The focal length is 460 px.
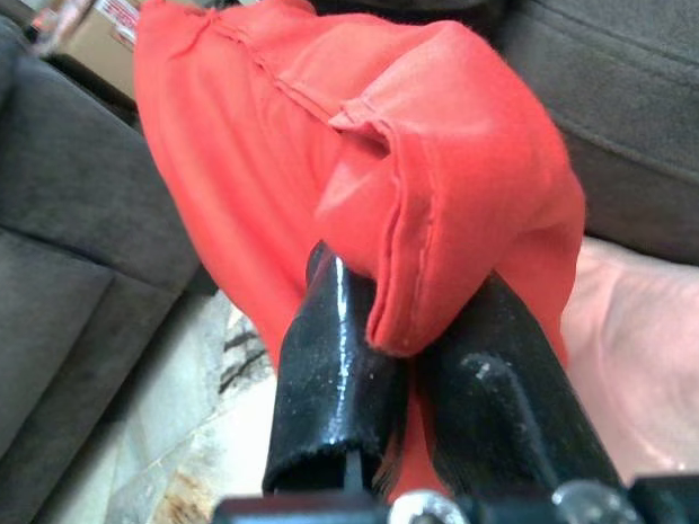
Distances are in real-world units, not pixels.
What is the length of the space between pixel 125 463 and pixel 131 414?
10.0 cm

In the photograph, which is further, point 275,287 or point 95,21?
point 95,21

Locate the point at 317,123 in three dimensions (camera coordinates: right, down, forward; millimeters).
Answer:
(-9, -36, 119)

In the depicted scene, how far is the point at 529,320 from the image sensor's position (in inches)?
2.44

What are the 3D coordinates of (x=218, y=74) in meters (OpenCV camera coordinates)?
(-0.048, -0.069, 0.164)

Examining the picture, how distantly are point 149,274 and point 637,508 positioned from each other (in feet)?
2.893

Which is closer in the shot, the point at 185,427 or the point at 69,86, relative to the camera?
the point at 69,86

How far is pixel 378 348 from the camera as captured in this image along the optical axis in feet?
0.192

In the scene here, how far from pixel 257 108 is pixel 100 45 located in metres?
0.872

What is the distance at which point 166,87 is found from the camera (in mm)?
177

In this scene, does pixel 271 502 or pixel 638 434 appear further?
pixel 638 434

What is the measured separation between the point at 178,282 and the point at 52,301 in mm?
210

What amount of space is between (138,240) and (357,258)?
2.722ft

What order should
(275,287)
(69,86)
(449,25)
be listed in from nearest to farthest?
(449,25), (275,287), (69,86)

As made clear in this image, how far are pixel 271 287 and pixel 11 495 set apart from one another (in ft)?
3.439

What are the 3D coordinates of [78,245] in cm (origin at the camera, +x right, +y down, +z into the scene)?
(-46.0, -2.9, 76.1)

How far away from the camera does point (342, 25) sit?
13.2cm

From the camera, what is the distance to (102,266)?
785mm

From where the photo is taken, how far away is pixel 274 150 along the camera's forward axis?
5.25 inches

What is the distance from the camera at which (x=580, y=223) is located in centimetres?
10.0

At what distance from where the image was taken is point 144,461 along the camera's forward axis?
90.0 cm

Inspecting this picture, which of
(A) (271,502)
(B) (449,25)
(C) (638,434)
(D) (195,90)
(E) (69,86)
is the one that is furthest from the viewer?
(E) (69,86)

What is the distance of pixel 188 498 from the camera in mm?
793
